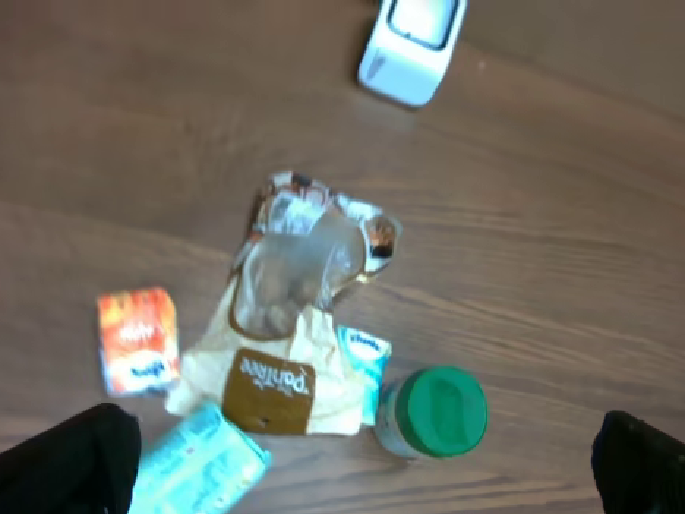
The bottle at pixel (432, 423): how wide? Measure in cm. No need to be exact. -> 9 centimetres.
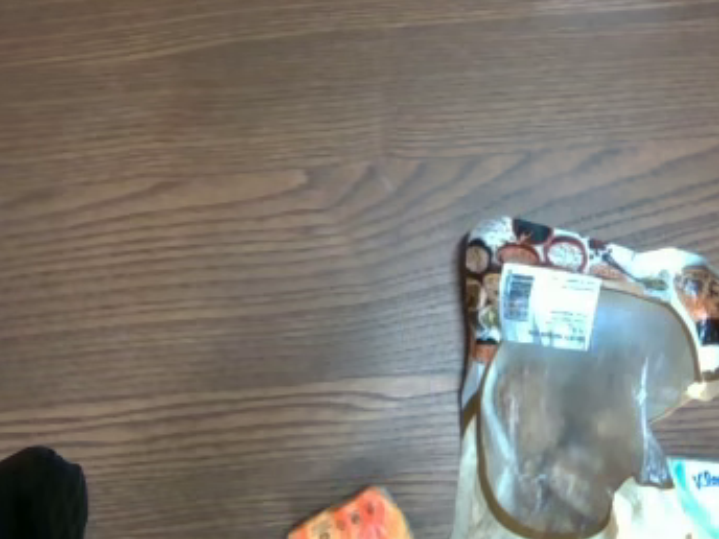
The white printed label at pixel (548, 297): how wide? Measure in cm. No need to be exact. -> 5 centimetres.
